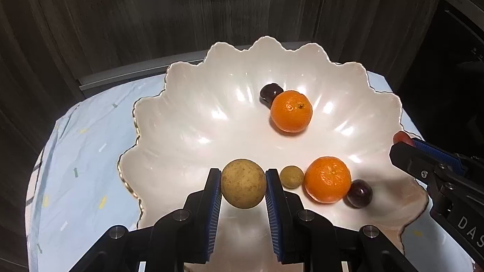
Query: The small tan fruit @ 242,182 width? Report lengths in inches.
Result: 0.9 in.
Query: which of the small tan fruit @ 242,182 and the scalloped bowl does the camera see from farther away
Result: The scalloped bowl.
Query: How much distance separates the camera from the mandarin @ 328,175? Report lengths in inches.
Result: 7.0 in.
